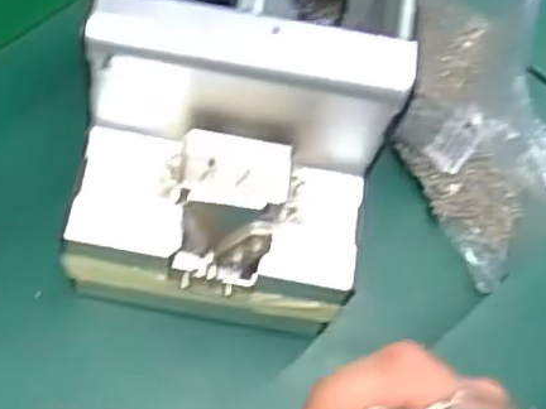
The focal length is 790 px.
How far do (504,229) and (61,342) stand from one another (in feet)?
0.823

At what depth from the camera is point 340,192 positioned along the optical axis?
350 millimetres

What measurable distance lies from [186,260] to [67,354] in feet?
0.461

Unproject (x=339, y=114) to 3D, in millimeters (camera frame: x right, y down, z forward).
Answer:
(26, -37, 336)

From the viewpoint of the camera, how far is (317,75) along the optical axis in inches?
12.08

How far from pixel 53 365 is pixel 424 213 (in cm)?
22.1

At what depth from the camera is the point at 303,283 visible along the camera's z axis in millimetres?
338

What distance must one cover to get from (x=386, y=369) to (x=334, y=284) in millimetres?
107

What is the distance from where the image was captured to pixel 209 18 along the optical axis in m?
0.301

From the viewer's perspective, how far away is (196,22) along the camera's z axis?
301 millimetres

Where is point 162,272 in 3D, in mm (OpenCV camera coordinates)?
(-50, 30, 347)

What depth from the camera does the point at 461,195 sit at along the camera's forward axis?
1.461 feet

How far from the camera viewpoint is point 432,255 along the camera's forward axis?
0.439 metres

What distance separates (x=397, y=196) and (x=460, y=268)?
0.052 metres

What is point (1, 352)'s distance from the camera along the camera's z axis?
0.424 m

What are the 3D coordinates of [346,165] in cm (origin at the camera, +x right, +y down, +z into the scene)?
(3.1, -1.7, 35.3)

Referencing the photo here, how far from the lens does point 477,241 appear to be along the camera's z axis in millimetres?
443

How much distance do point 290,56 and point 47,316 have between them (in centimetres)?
21.9
